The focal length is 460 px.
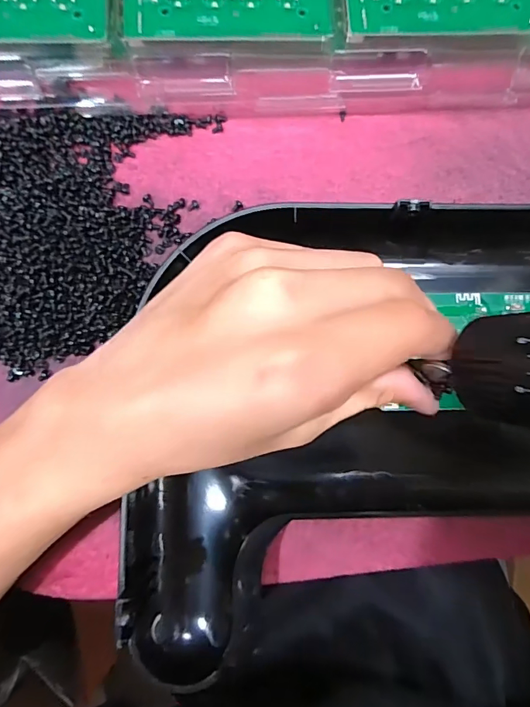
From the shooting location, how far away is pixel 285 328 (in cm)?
12.1

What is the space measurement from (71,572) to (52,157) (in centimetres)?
21.5

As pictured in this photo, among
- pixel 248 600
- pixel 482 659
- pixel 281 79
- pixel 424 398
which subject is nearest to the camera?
pixel 424 398

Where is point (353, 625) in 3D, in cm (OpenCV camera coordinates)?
(6.5, 19.8, 34.7)

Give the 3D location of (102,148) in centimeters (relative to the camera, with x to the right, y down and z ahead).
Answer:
(-8.9, -11.3, 24.7)

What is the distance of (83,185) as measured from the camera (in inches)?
9.61

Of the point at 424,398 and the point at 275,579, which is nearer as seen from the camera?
the point at 424,398

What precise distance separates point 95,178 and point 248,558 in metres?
0.208

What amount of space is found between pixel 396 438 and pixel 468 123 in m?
0.183

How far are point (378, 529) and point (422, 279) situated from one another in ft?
0.431

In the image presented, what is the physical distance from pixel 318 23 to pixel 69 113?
0.142 m

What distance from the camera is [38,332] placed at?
0.235 m

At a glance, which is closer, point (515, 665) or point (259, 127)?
point (259, 127)

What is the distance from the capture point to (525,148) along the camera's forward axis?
24.8 cm

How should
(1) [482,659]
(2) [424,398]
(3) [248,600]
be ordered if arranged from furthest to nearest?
1. (1) [482,659]
2. (3) [248,600]
3. (2) [424,398]

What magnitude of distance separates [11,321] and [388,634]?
1.101 ft

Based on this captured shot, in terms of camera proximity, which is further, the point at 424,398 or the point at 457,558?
the point at 457,558

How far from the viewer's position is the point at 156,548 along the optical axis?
0.221 m

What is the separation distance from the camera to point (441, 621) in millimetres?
359

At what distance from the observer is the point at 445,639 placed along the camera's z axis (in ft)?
1.163

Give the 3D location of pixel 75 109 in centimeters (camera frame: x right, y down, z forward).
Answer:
(-10.3, -13.3, 24.4)

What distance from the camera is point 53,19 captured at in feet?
0.748

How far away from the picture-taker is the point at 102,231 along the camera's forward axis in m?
0.238
